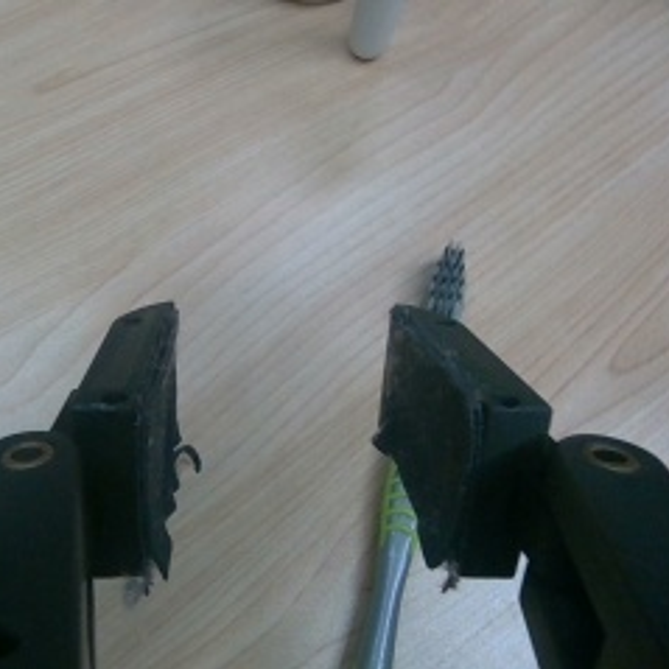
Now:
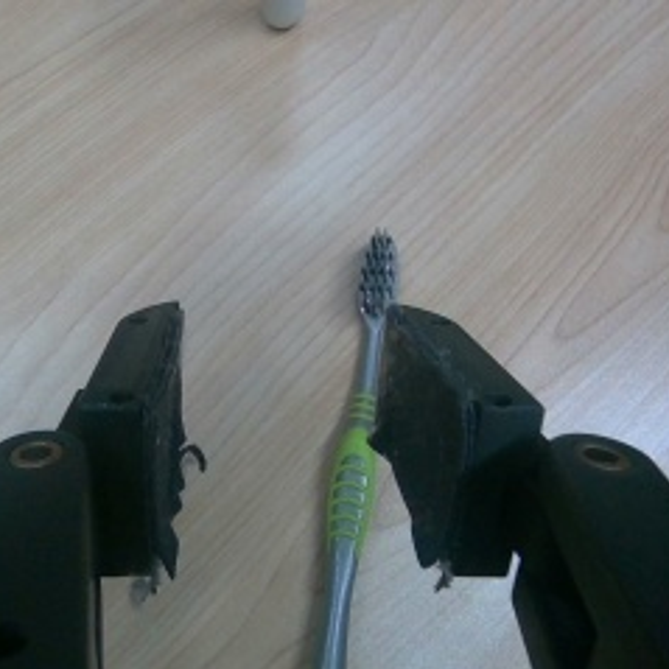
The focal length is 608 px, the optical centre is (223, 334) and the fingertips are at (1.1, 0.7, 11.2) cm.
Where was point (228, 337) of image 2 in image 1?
[292, 328]
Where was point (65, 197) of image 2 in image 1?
[144, 178]
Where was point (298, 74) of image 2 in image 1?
[376, 101]
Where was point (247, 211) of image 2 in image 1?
[320, 214]
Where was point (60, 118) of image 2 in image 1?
[146, 107]
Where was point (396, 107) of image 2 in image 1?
[467, 142]
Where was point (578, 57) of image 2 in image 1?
[637, 122]
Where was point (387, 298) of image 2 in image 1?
[457, 307]
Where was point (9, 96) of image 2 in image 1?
[100, 81]
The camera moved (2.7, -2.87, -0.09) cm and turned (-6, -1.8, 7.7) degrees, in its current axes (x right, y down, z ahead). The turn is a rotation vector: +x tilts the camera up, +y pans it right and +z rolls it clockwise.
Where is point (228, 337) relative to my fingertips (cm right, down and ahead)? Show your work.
Same point in image 1: (292, 328)
Lens distortion: small
With the camera's turn undone = (292, 328) rotated by (6, 1.8, -7.7) degrees = (306, 253)
Disparity in y = 253 - 337 = -84 px
Pixels from centre = 253 - 334 = -81 px
Depth = (focal length × move down - pixels from centre × move ahead) / disparity = (608 × (-2.87) - (-81) × (-0.09)) / (-84) = (-1744.96 - 7.29) / (-84) = -1752.25 / (-84) = 20.9 cm
Right of the camera = (x - centre x) × depth / focal length = (228 - 223) × 20.9 / 608 = 0.2 cm
Down from the camera = (y - centre y) × depth / focal length = (337 - 334) × 20.9 / 608 = 0.1 cm
From the fingertips = (right, down, depth) - fingertips = (0.2, 0.1, 20.9) - (1.1, 0.7, 11.2) = (-0.9, -0.6, 9.7) cm
Between the fingers? no
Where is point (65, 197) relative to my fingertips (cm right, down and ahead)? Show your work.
Same point in image 1: (144, 178)
Lens distortion: small
With the camera's turn undone = (144, 178) rotated by (6, 1.8, -7.7) degrees = (136, 120)
Disparity in y = 120 - 197 = -77 px
Pixels from centre = 120 - 334 = -214 px
Depth = (focal length × move down - pixels from centre × move ahead) / disparity = (608 × (-2.87) - (-214) × (-0.09)) / (-77) = (-1744.96 - 19.26) / (-77) = -1764.22 / (-77) = 22.9 cm
Right of the camera = (x - centre x) × depth / focal length = (65 - 223) × 22.9 / 608 = -6.0 cm
Down from the camera = (y - centre y) × depth / focal length = (197 - 334) × 22.9 / 608 = -5.2 cm
From the fingertips = (right, down, depth) - fingertips = (-6.0, -5.2, 22.9) - (1.1, 0.7, 11.2) = (-7.1, -5.9, 11.7) cm
Between the fingers? no
